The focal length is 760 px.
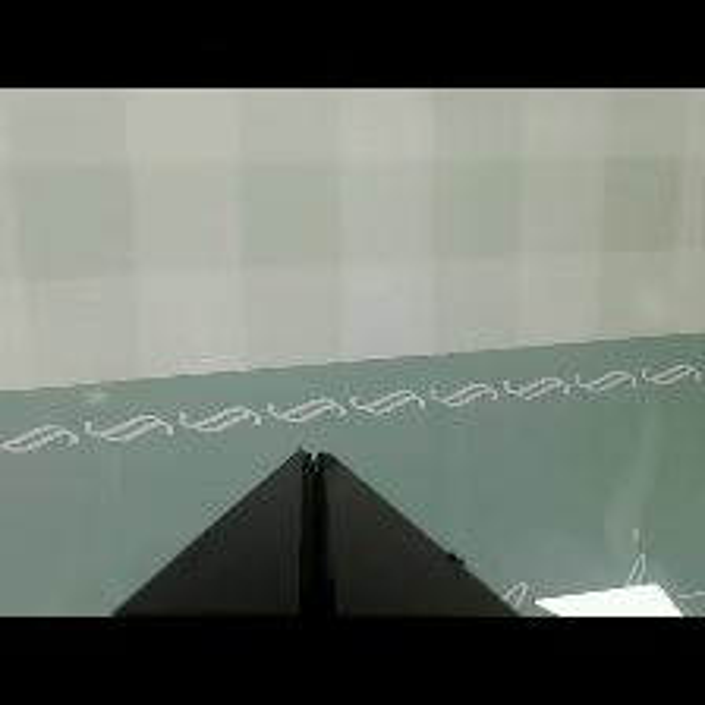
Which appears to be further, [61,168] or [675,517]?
[675,517]

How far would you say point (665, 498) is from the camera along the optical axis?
1.181 feet

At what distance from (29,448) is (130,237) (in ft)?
0.280

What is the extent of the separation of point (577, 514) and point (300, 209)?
0.189 metres

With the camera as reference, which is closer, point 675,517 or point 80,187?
point 80,187

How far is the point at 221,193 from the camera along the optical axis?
277 millimetres

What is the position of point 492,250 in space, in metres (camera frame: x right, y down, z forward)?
(0.067, -0.047, 0.310)

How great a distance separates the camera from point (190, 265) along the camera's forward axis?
280 millimetres

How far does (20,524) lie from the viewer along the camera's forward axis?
0.277 m

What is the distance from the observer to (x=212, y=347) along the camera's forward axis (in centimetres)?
28.8

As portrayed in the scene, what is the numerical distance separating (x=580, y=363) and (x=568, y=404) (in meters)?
0.019

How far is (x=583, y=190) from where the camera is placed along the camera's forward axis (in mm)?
315

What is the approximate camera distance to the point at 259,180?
27.9 centimetres

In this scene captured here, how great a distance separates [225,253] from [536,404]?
15.1 centimetres

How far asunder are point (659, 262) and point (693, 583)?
16.3cm

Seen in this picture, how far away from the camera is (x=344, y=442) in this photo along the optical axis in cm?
30.9

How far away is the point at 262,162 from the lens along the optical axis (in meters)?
0.278

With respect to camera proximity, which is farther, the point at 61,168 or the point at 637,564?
the point at 637,564

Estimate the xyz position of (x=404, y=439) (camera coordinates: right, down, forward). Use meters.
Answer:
(0.032, 0.031, 0.316)

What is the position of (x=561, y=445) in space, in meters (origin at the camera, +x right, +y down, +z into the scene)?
(0.104, 0.036, 0.339)

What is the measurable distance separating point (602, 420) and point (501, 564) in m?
0.080
